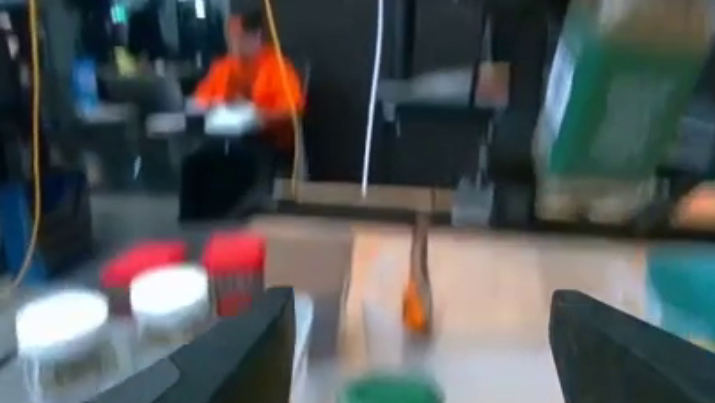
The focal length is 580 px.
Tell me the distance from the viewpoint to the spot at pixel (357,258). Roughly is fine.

approximately 66 centimetres

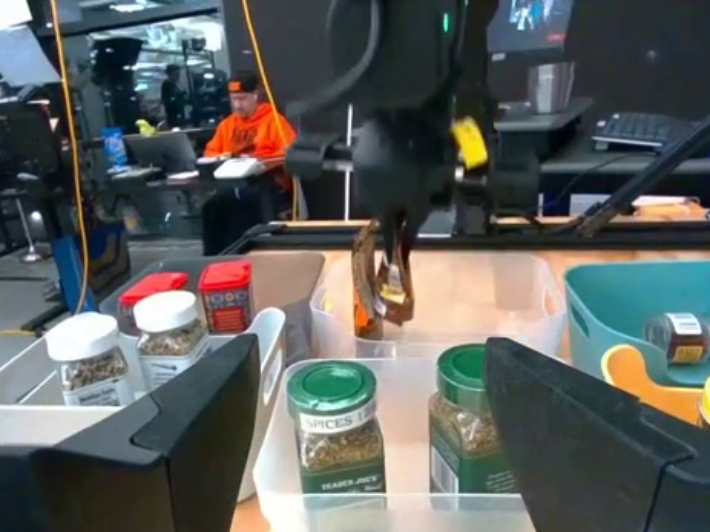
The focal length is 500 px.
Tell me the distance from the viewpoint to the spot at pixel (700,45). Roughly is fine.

approximately 257 centimetres

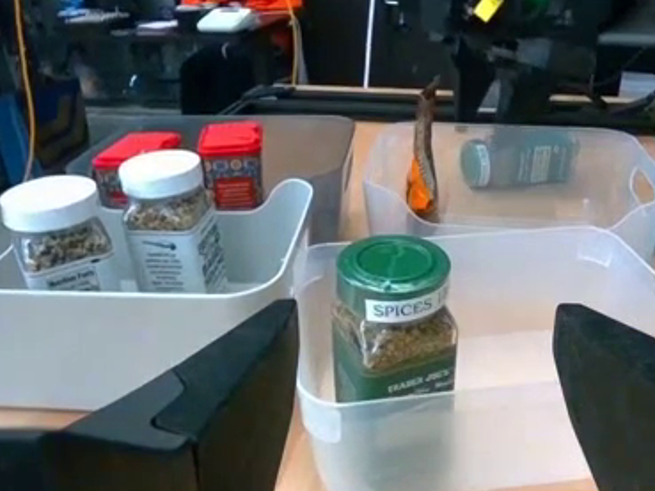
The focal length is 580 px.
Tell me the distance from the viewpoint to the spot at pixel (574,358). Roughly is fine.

approximately 9 centimetres

